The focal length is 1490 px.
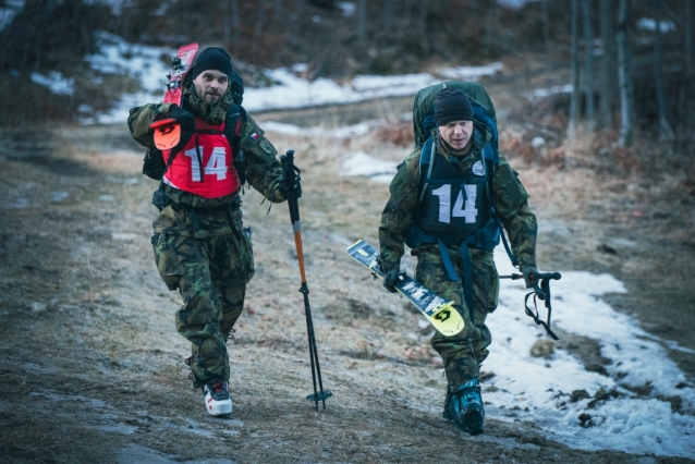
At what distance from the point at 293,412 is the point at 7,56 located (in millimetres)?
33773

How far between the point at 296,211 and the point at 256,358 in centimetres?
286

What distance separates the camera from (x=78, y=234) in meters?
17.2

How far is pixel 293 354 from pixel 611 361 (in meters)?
3.12

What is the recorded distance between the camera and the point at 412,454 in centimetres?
791

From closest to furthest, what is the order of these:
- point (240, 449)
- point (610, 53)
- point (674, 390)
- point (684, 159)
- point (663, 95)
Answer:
1. point (240, 449)
2. point (674, 390)
3. point (684, 159)
4. point (610, 53)
5. point (663, 95)

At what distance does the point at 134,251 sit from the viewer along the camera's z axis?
54.5 feet

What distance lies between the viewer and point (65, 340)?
11.2 m

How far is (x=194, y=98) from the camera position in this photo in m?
9.20

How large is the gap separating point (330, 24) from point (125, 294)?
6629 cm

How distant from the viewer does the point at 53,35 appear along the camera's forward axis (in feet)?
133

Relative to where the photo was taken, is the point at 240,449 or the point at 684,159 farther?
the point at 684,159

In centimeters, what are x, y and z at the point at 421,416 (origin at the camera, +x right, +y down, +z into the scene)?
(50, 126, 1015)

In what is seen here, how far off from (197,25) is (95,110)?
89.0 feet

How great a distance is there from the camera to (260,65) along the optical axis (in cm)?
6072

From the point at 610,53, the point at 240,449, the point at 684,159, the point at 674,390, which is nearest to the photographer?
the point at 240,449

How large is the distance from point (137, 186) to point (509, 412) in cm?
1250

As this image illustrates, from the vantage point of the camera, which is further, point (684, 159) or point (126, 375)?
point (684, 159)

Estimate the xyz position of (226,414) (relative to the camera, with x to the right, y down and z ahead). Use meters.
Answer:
(-0.71, 1.06, 8.63)

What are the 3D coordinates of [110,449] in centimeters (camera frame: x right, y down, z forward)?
(-107, 98, 671)

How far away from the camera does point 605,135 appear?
31391 mm

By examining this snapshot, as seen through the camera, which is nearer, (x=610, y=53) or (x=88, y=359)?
(x=88, y=359)

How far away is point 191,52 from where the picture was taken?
954 cm
